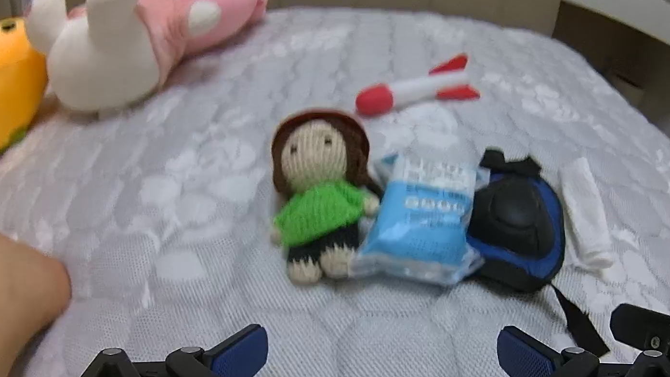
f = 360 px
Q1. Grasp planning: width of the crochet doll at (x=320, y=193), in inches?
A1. 2.7in.

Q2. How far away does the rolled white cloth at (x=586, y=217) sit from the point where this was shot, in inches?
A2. 10.7in.

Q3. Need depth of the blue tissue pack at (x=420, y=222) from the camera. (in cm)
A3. 22.6cm.

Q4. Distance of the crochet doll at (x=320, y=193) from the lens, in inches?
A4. 9.5in.

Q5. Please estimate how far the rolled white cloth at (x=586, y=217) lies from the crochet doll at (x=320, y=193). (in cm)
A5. 21.7cm.

